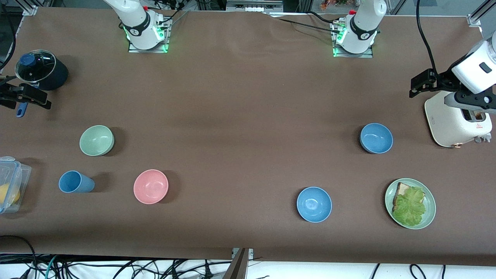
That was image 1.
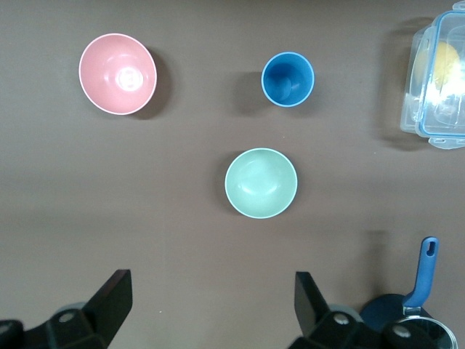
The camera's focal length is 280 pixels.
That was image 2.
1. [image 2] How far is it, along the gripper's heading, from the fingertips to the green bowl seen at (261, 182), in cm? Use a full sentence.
The forward offset of the green bowl seen at (261, 182) from the gripper's fingertips along the gripper's axis is 41.2 cm.
